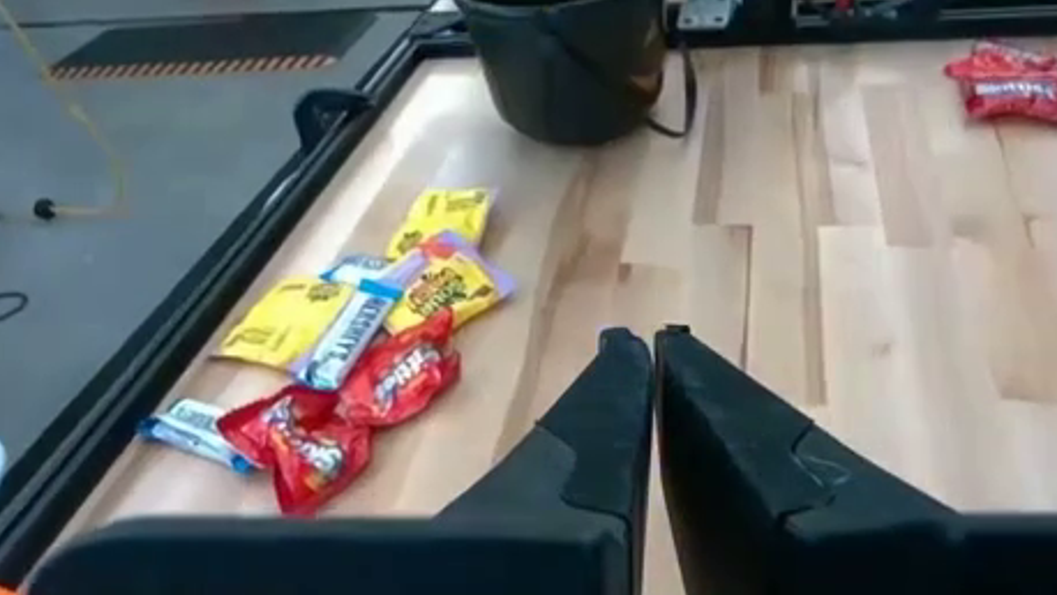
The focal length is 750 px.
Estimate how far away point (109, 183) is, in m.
2.420
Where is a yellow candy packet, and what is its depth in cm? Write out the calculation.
Location: (451, 211)
Edge pixels: (400, 226), (490, 209)
Span in pixels = sqrt((490 - 400)^2 + (226 - 209)^2) = 92 px
Real span: about 7.1 cm
Distance from the camera = focal length * real span / span in pixels = 750 * 7.1 / 92 = 57.9 cm
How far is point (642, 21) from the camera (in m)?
0.571
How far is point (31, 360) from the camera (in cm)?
179.8
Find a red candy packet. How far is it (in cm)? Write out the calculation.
Location: (405, 372)
Edge pixels: (340, 407), (449, 351)
Span in pixels = sqrt((449 - 340)^2 + (407 - 351)^2) = 123 px
Real span: about 7.0 cm
Distance from the camera = focal length * real span / span in pixels = 750 * 7.0 / 123 = 42.7 cm
